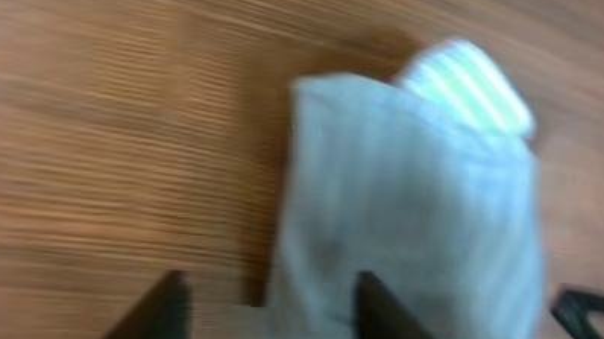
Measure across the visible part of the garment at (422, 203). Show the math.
Actual size ≈ 10.2 cm
Edges: (285, 194), (535, 211)
Size in the image = √((535 − 285)² + (211 − 194)²) = 251 px
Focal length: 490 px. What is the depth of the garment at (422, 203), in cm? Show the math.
Depth = focal length × actual size / size in the image = 490 × 10.2 / 251 = 19.9 cm
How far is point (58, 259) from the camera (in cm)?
18.9
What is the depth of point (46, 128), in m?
0.179
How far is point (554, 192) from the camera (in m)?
0.279
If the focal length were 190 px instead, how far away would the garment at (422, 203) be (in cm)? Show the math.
Depth = focal length × actual size / size in the image = 190 × 10.2 / 251 = 7.7 cm
